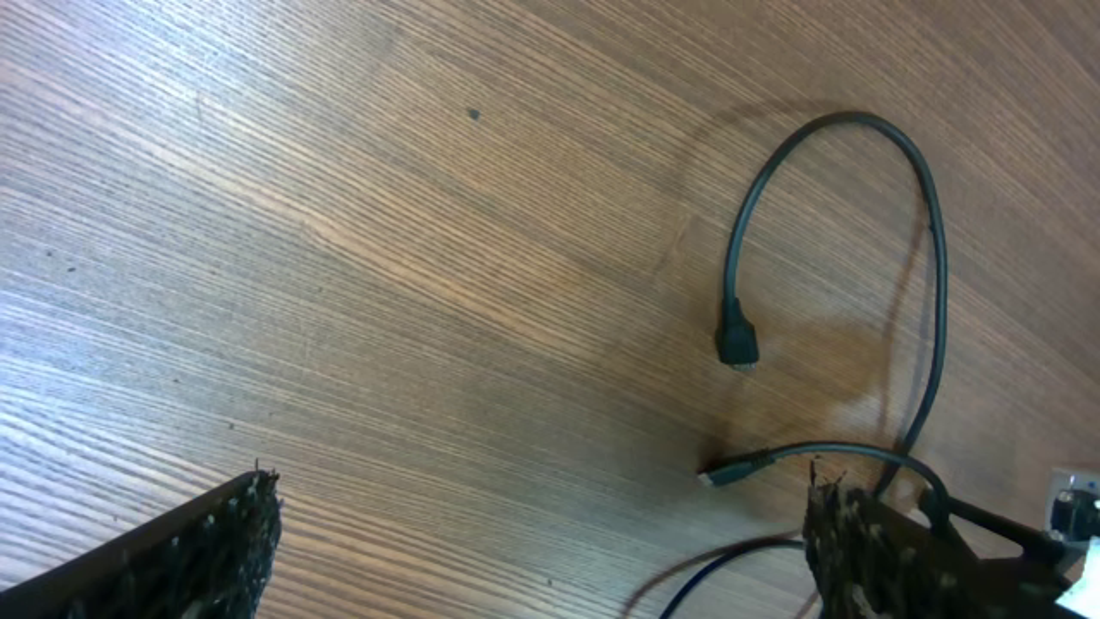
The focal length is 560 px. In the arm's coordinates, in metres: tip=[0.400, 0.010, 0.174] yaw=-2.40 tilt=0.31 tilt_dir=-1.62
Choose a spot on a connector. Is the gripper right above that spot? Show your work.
Connector: pixel (734, 337)
Spot straight below the gripper: (463, 291)
Offset right in the image ≈ 0.149 m
Offset up in the image ≈ -0.032 m
Image right, in the arm's axes = (cos(yaw), sin(yaw)) = (cos(-2.40), sin(-2.40)) = (-0.737, -0.675)
Image up, in the arm's axes = (-sin(yaw), cos(yaw)) = (0.675, -0.737)
Move = offset right × image right + offset up × image up = 0.149 × (-0.737, -0.675) + (-0.032) × (0.675, -0.737) = (-0.131, -0.077) m
New position = tip + move = (0.400, 0.010) + (-0.131, -0.077) = (0.269, -0.067) m
Distance to move = √((-0.131)² + (-0.077)²) = 0.152 m
Lined up (within 0.02 m)? 0.152 ≥ 0.02, so no
